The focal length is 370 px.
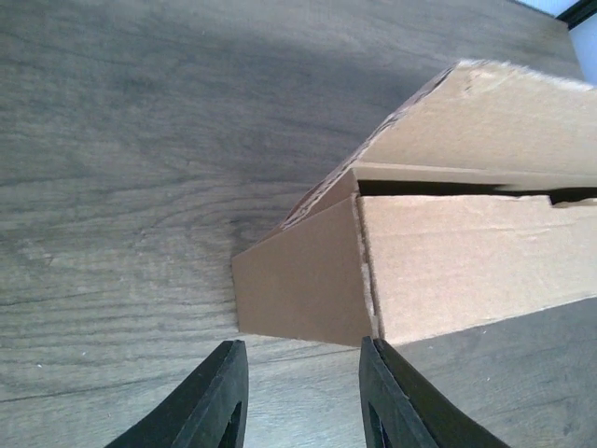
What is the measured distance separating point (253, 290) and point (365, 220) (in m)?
0.135

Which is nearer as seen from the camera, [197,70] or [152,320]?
[152,320]

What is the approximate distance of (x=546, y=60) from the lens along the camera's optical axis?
639 mm

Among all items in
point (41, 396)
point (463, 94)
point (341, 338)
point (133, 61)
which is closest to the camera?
point (463, 94)

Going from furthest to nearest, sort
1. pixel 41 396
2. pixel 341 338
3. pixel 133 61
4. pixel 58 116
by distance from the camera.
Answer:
pixel 133 61, pixel 58 116, pixel 41 396, pixel 341 338

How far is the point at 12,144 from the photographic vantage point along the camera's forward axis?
0.848ft

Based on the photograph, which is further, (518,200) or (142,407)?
(142,407)

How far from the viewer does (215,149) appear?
0.325 meters

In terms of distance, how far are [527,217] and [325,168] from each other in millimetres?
210

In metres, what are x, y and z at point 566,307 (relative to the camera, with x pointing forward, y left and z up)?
(0.485, -0.355, -0.108)

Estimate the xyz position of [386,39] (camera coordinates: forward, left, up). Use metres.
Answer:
(0.467, -0.109, 0.241)

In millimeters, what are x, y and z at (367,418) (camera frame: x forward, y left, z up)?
(87, -16, -46)

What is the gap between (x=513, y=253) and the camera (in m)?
0.181

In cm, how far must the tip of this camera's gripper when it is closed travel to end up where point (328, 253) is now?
7.3

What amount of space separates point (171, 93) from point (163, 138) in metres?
0.045

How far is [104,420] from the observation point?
24.1 cm

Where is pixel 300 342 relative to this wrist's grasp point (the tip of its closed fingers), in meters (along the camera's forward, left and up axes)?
(0.219, 0.002, -0.064)

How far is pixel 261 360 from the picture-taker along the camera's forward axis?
295 millimetres

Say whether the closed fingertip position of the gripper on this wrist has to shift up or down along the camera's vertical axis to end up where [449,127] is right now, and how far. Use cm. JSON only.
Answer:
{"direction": "up", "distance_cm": 7.1}

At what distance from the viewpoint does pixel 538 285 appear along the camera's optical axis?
0.604 feet

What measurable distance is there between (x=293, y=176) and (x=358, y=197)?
0.211 meters

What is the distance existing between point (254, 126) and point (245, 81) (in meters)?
0.049

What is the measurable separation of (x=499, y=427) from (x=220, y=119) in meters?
0.424

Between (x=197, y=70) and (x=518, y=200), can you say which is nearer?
(x=518, y=200)

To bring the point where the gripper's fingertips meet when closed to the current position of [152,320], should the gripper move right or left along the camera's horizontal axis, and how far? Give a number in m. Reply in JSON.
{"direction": "left", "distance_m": 0.111}

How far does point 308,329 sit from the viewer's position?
0.184 metres

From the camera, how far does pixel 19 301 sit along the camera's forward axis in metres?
0.238
